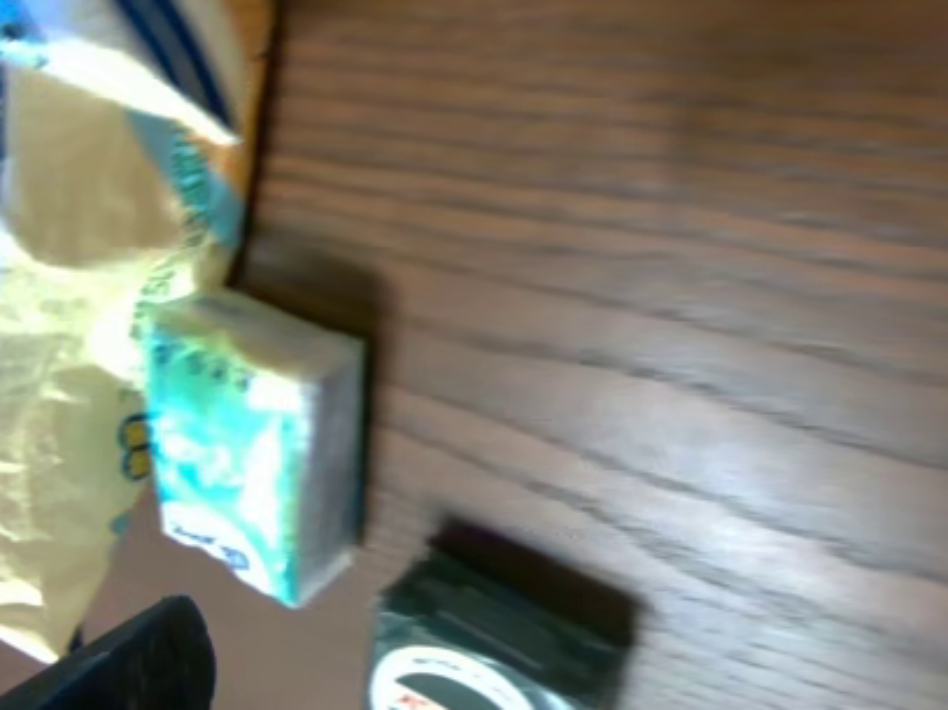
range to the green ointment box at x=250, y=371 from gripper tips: 4.4 in
